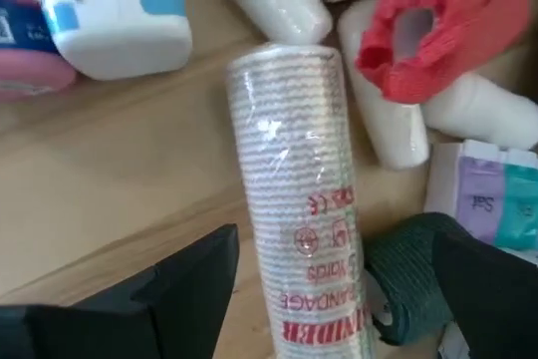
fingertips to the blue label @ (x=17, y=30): Left by 4 in; up by 3 in; forward by 0 in.
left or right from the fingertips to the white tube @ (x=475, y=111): Right.
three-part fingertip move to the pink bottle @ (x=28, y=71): Left by 4 in; up by 2 in; forward by 0 in.
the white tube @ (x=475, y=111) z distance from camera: 6 in.
